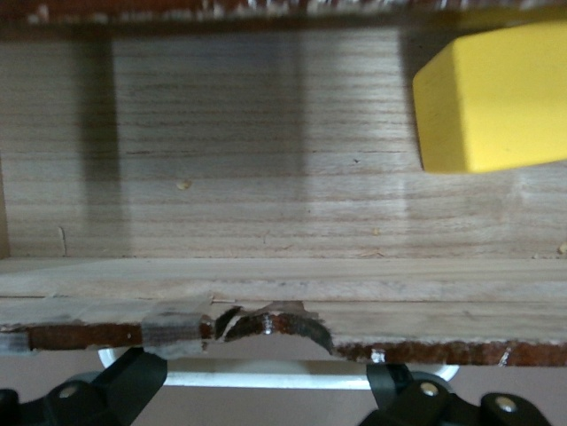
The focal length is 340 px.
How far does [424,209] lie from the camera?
181mm

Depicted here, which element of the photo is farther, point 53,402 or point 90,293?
point 90,293

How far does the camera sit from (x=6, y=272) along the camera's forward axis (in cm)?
15.7

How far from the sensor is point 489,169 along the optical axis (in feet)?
0.420

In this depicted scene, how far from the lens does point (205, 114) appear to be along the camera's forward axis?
0.180 meters

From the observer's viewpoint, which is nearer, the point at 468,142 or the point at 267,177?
the point at 468,142

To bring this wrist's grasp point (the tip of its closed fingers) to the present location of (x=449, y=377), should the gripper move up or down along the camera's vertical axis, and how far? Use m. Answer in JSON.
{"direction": "down", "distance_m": 0.030}

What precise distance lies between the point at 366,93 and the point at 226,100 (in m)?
0.073

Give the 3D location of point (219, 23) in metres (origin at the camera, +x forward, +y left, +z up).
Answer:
(0.173, 0.034, 0.098)

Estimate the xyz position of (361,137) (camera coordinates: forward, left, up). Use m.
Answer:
(0.178, -0.039, 0.041)

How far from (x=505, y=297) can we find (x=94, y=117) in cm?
20.9

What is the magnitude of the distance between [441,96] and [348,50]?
0.187 feet

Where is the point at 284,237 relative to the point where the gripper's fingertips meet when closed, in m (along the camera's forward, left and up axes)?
(0.021, -0.010, 0.051)

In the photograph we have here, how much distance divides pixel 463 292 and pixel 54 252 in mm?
206

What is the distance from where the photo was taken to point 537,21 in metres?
0.142

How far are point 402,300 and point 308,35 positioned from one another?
13.6 cm

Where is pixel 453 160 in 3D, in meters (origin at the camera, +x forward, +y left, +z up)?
(0.141, -0.069, 0.023)

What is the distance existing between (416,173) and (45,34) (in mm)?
207

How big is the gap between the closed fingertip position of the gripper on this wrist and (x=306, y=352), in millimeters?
35

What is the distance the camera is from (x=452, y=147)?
0.461 feet

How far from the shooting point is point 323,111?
0.583 feet

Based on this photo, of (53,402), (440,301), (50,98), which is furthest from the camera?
(50,98)

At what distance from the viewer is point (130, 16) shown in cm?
17.6

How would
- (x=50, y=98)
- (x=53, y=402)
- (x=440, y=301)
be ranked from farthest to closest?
1. (x=50, y=98)
2. (x=440, y=301)
3. (x=53, y=402)

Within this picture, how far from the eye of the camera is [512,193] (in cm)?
17.9

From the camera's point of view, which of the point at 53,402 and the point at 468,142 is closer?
the point at 53,402

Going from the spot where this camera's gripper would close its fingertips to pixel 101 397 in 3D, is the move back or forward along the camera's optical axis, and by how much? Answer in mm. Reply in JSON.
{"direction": "back", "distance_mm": 57}
